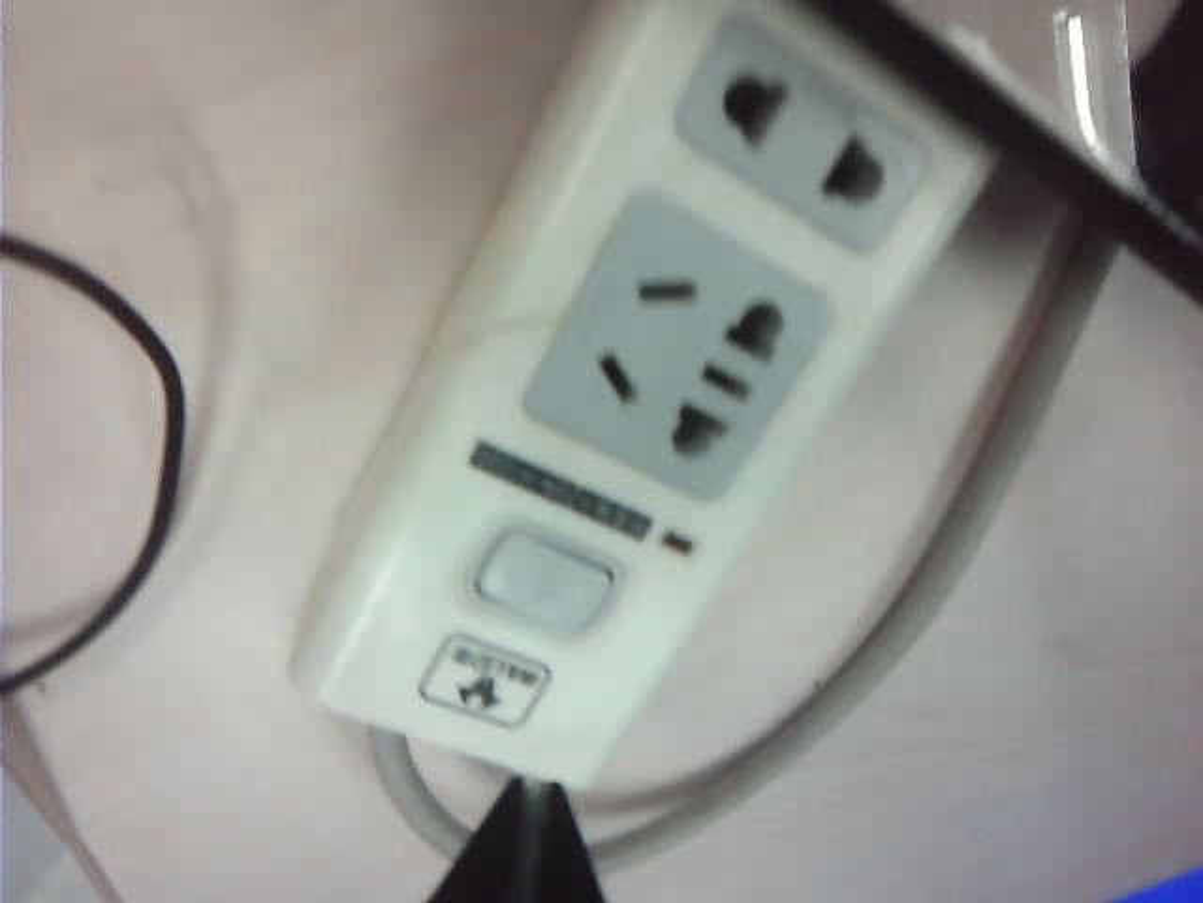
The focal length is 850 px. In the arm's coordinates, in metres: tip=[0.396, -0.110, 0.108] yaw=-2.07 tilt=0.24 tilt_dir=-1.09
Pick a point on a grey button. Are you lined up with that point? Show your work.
Grey button: pixel (532, 578)
Spot straight below the gripper: (524, 623)
Error right in the picture ≈ 0.001 m
Error up in the picture ≈ 0.009 m
Picture right, in the arm's axes = (cos(yaw), sin(yaw)) = (cos(-2.07), sin(-2.07)) = (-0.479, -0.878)
Picture up, in the arm's axes = (-sin(yaw), cos(yaw)) = (0.878, -0.479)
Move = error right * picture right + error up * picture up = 0.001 * (-0.479, -0.878) + 0.009 * (0.878, -0.479) = (0.007, -0.005) m
New position = tip + move = (0.396, -0.110) + (0.007, -0.005) = (0.403, -0.115) m
Distance to move = sqrt(0.007^2 + (-0.005)^2) = 0.009 m
Lined up (within 0.02 m)? 0.009 < 0.02, so yes
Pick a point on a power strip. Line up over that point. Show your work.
Power strip: pixel (724, 215)
Spot straight below the gripper: (524, 623)
Error right in the picture ≈ 0.027 m
Error up in the picture ≈ 0.061 m
Picture right, in the arm's axes = (cos(yaw), sin(yaw)) = (cos(-2.07), sin(-2.07)) = (-0.479, -0.878)
Picture up, in the arm's axes = (-sin(yaw), cos(yaw)) = (0.878, -0.479)
Move = error right * picture right + error up * picture up = 0.027 * (-0.479, -0.878) + 0.061 * (0.878, -0.479) = (0.041, -0.053) m
New position = tip + move = (0.396, -0.110) + (0.041, -0.053) = (0.437, -0.163) m
Distance to move = sqrt(0.041^2 + (-0.053)^2) = 0.067 m
Lined up before the move (within 0.02 m)? 0.067 >= 0.02, so no
